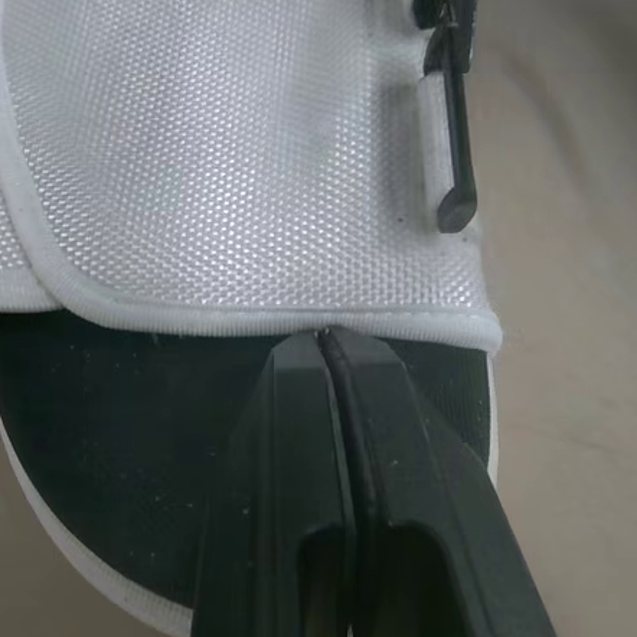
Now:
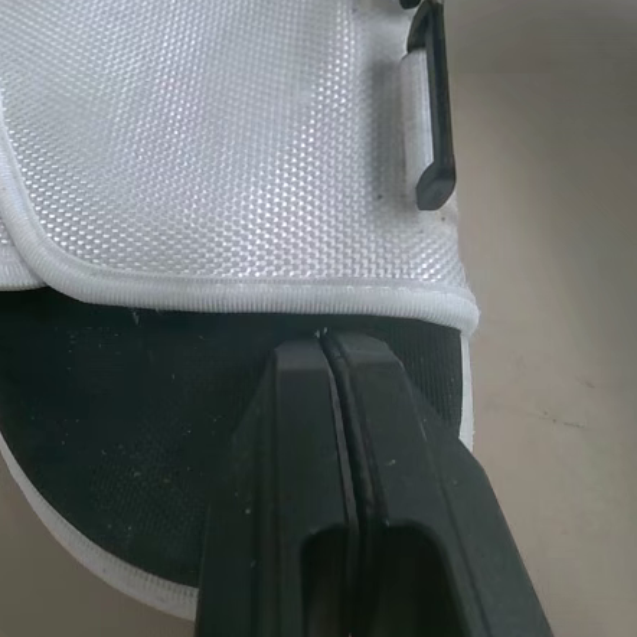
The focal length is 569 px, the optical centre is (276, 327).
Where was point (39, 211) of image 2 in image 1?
[58, 233]
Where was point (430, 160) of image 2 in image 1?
[450, 184]
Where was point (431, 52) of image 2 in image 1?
[448, 75]
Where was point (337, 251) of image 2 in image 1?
[357, 278]
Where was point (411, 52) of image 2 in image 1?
[428, 75]
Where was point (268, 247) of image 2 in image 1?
[289, 274]
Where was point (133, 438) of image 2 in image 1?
[151, 462]
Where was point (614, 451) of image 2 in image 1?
[630, 470]
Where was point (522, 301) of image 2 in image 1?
[535, 318]
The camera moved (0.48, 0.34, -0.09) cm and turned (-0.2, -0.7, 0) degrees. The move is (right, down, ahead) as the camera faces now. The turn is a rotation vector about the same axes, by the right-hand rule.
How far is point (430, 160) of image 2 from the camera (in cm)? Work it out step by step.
Match in image 1: (450, 184)
Lens distortion: small
Without the rotation = (450, 184) rotated by (0.2, 0.7, 0) degrees = (458, 181)
Shift in x = 458 - 430 = 28 px
Pixels from centre = 458 - 276 = 182 px
Depth = (focal length * move right - pixels from centre * move ahead) / shift = (569 * 0.48 - 182 * (-0.09)) / 28 = (273.12 - (-16.38)) / 28 = 289.5 / 28 = 10.3 cm
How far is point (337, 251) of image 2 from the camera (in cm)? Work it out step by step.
Match in image 1: (357, 278)
Lens distortion: small
Without the rotation = (357, 278) rotated by (0.2, 0.7, 0) degrees = (364, 276)
Shift in x = 364 - 337 = 27 px
Pixels from centre = 364 - 276 = 88 px
Depth = (focal length * move right - pixels from centre * move ahead) / shift = (569 * 0.48 - 88 * (-0.09)) / 27 = (273.12 - (-7.92)) / 27 = 281.04 / 27 = 10.4 cm
